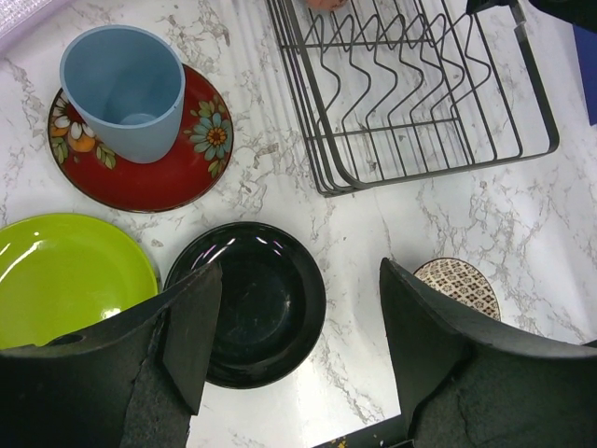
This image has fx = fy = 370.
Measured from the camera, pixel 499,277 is 450 mm away.
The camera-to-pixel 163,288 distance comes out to 317 mm.
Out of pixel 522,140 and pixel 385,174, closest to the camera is pixel 385,174.
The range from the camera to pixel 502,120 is 505 mm.
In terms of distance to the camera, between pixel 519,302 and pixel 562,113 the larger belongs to pixel 562,113.
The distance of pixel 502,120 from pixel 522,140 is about 41 mm.
